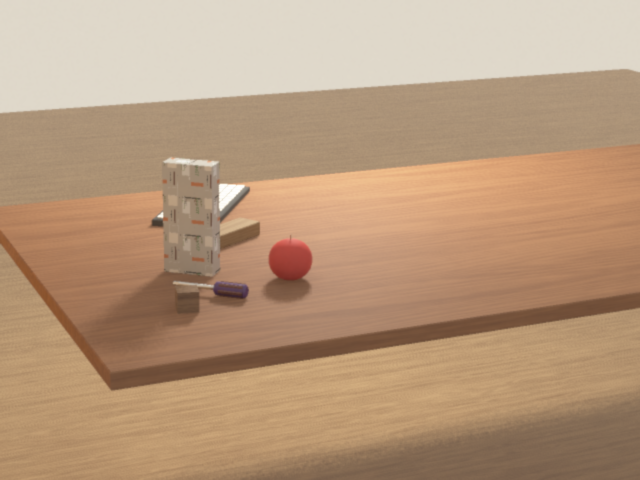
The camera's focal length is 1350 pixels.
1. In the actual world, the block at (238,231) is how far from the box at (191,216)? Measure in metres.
0.23 metres.
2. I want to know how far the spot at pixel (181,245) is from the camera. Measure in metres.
2.41 metres.
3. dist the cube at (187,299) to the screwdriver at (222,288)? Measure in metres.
0.09 metres.
